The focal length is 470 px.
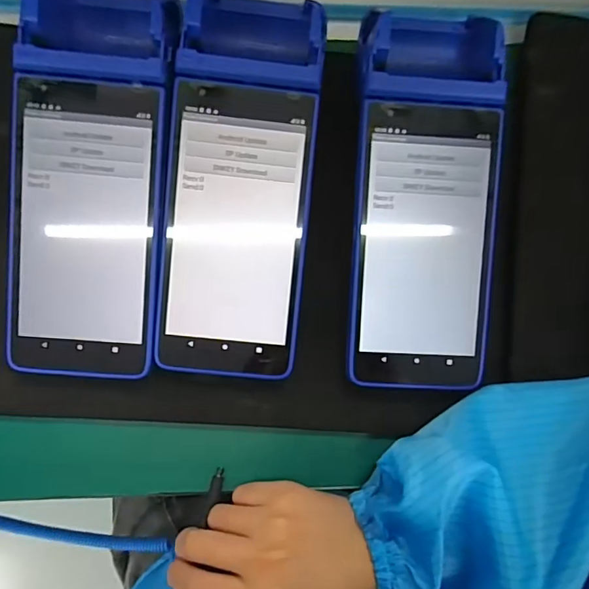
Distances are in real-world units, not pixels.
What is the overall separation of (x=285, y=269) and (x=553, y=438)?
17.4 centimetres

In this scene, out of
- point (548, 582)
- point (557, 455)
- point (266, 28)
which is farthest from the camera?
point (266, 28)

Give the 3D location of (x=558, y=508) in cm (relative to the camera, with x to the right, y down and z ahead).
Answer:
(13.8, 11.2, 23.6)

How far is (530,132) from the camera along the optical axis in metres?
0.310

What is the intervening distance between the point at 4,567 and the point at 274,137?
1698 millimetres

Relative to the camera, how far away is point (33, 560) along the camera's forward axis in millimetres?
1451

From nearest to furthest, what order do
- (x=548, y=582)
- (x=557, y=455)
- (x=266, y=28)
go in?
(x=548, y=582), (x=557, y=455), (x=266, y=28)

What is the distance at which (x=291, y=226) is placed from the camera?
0.895 feet

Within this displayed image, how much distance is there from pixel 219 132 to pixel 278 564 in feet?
0.766

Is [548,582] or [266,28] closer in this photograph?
[548,582]

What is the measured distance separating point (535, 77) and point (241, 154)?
201mm

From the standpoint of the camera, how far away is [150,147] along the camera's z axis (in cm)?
26.9

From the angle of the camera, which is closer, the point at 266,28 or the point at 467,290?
the point at 467,290

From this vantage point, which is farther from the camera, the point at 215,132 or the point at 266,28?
the point at 266,28

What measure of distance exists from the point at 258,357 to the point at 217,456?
0.104 meters

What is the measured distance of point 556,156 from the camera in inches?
11.92

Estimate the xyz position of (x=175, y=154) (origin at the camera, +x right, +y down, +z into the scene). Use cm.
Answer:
(-6.6, -7.7, 27.0)

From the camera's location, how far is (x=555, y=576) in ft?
0.731

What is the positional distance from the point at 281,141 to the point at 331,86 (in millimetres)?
66

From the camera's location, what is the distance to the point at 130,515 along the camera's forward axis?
0.484 metres

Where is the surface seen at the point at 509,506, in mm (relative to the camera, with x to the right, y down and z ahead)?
(109, 107, 231)

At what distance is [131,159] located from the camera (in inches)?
10.64

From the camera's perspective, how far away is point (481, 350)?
0.897 ft
